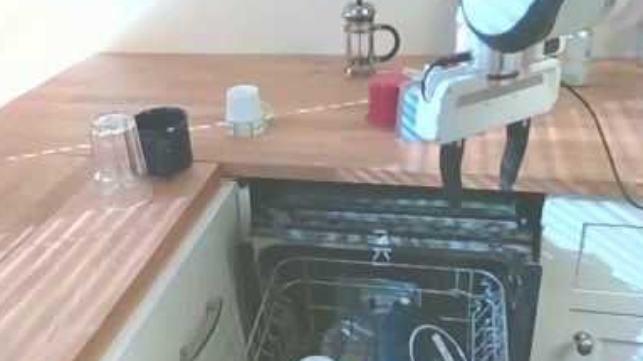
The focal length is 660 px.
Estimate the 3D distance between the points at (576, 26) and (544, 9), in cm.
7.5
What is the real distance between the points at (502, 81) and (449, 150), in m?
0.10
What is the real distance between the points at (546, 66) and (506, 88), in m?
0.05
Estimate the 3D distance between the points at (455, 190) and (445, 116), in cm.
10.8
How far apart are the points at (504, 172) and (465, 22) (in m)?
0.29
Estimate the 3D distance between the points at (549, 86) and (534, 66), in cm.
5.6
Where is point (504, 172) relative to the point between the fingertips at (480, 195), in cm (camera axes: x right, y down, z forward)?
3.3, -2.9, 1.0
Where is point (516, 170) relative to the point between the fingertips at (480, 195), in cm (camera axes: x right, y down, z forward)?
4.4, -3.2, -0.1
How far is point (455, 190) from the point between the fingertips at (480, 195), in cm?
5.8
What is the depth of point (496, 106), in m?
0.77
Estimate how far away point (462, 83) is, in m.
0.73
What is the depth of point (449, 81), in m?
0.72
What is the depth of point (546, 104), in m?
0.81
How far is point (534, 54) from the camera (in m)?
0.74
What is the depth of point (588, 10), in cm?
61.3
